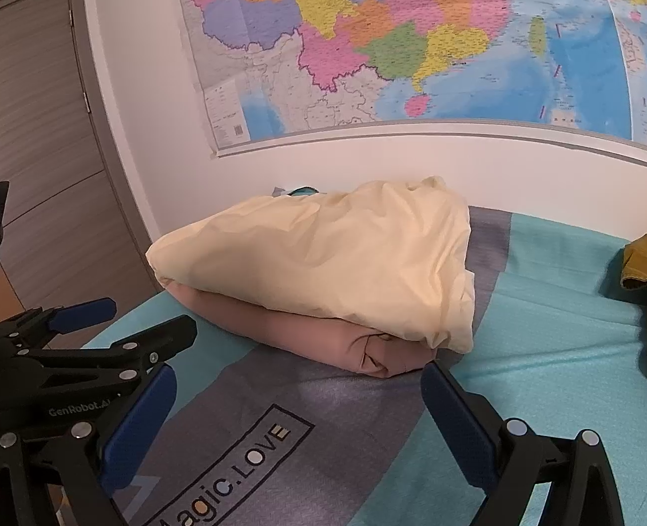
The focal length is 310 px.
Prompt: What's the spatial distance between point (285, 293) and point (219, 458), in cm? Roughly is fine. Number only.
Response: 13

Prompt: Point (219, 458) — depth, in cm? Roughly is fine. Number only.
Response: 17

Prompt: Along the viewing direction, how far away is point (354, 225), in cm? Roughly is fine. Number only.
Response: 24

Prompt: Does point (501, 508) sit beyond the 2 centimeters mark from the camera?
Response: Yes.

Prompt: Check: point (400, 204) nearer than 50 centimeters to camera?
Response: Yes.

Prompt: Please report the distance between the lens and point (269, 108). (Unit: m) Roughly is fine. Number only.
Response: 0.48

